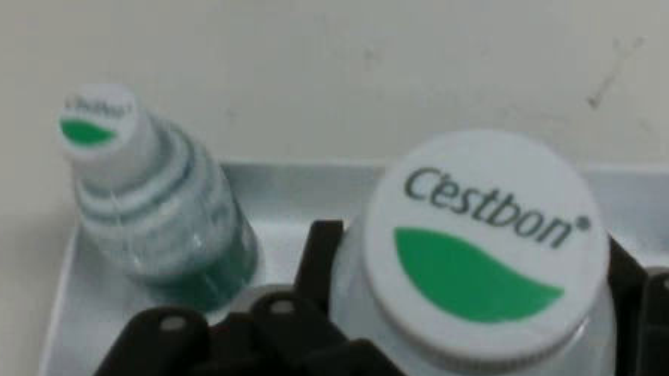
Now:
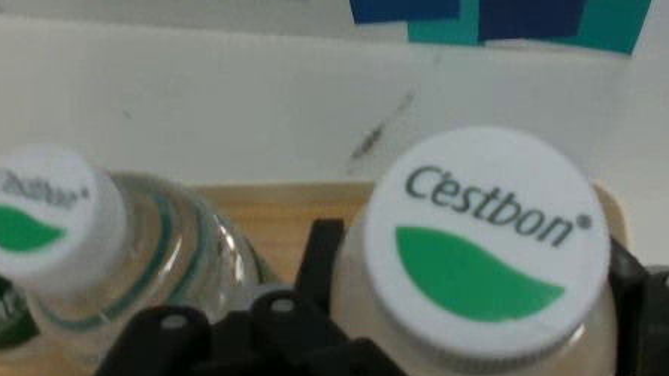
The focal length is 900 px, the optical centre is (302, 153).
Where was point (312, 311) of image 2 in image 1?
on the gripper
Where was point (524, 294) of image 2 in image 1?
moved
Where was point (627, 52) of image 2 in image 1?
out of view
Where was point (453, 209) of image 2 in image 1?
moved
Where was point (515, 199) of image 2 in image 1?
moved
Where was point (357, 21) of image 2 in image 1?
out of view
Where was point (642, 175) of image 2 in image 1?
out of view
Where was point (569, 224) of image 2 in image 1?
moved
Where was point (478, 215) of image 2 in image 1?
moved
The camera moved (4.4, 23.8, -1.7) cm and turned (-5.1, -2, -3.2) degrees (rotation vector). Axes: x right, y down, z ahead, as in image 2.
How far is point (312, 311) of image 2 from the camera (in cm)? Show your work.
Match in image 1: it moves with the camera, so can't triangulate
Estimated depth: about 14.1 cm
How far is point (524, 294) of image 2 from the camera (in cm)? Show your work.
Match in image 1: it moved, so can't triangulate
Estimated depth: about 14.0 cm
